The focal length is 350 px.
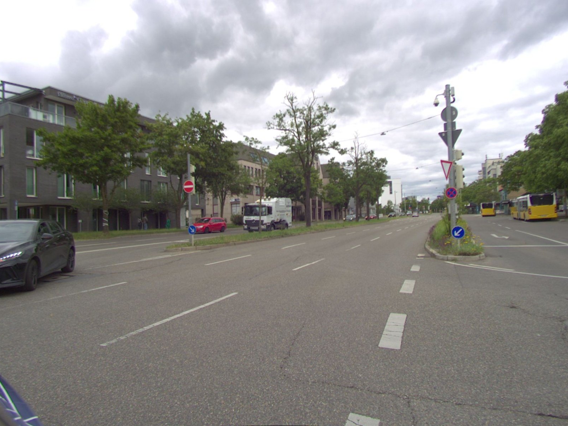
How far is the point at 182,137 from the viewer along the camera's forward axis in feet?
110

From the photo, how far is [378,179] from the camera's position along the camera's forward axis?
50039 millimetres

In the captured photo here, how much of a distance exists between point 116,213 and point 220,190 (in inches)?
611

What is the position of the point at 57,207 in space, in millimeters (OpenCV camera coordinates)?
(-22959, -551, 35796)

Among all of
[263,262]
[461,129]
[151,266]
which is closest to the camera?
[151,266]

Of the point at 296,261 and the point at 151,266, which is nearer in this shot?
the point at 151,266

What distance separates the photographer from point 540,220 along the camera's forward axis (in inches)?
1528

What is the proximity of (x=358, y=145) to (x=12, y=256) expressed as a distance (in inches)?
1877

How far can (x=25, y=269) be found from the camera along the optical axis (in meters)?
7.50

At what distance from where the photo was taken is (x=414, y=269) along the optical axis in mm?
9756

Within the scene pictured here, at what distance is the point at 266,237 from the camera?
21.8m

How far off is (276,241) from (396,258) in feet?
31.0

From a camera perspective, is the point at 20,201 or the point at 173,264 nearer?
the point at 173,264

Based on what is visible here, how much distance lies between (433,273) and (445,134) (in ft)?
22.1

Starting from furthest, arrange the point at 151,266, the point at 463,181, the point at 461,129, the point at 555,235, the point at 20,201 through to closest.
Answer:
the point at 20,201, the point at 555,235, the point at 461,129, the point at 463,181, the point at 151,266

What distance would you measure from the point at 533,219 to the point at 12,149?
170 feet

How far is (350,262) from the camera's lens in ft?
36.5

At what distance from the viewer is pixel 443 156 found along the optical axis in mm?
12776

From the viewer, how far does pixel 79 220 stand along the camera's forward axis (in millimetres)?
33166

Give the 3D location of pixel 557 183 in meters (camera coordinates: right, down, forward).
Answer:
(28.95, -3.06, 37.54)

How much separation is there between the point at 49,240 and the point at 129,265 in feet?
8.33

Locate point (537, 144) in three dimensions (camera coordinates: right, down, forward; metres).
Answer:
(28.91, -7.59, 40.42)

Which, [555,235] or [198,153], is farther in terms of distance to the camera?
[198,153]
